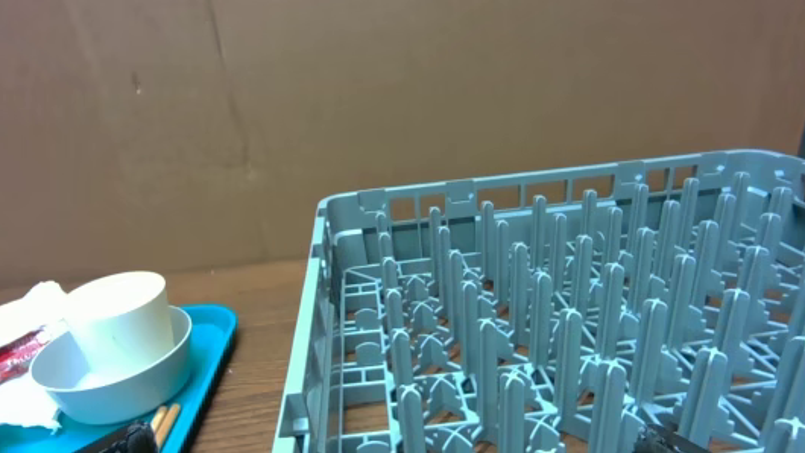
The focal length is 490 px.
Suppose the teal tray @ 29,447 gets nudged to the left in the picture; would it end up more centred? No
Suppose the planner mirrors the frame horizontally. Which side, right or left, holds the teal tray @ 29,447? Right
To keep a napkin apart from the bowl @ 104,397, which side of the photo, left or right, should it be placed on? Right
